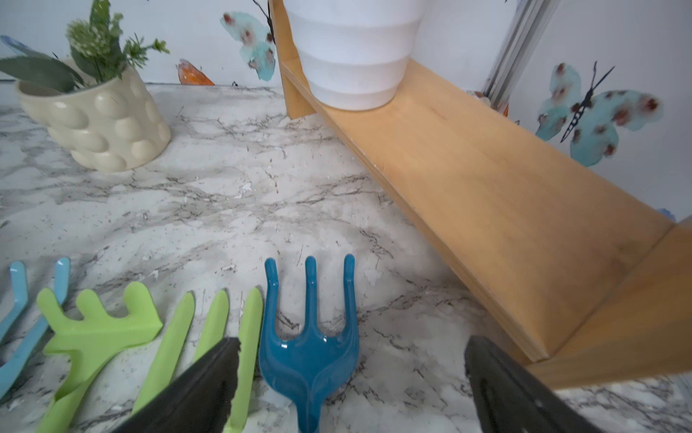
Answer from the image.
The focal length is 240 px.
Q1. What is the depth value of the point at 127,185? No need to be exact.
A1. 26 cm

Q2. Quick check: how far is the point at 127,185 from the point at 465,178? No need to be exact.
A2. 34 cm

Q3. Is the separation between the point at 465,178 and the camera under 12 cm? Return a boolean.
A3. False

